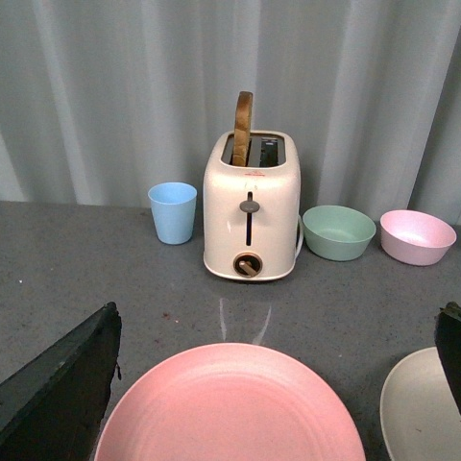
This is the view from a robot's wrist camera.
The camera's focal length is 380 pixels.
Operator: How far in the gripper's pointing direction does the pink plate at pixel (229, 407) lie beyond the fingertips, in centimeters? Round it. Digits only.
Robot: 17
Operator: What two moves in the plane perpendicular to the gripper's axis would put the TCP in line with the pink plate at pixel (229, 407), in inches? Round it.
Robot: 1 to the left, 11 down
